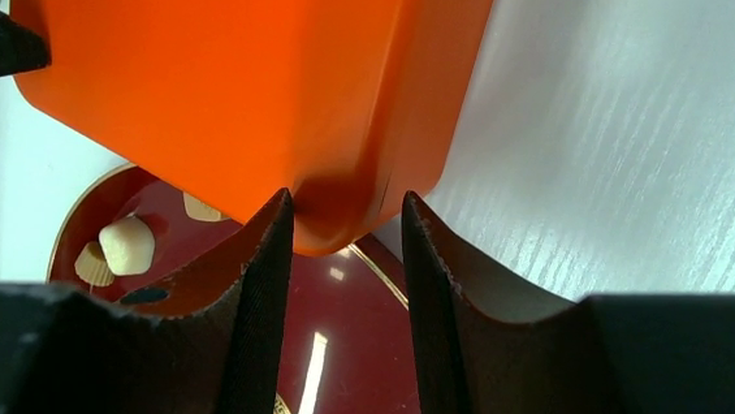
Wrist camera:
Left or right: which way must the jaws travel to line up with the glossy orange plastic-looking box at pixel (259, 7)? Use a full sentence.
Relative to my fingers, the glossy orange plastic-looking box at pixel (259, 7) is on my left.
please estimate depth for the glossy orange plastic-looking box at pixel (259, 7)
Round it. Use a full sentence.
The glossy orange plastic-looking box at pixel (259, 7) lies at roughly 14 cm from the camera.
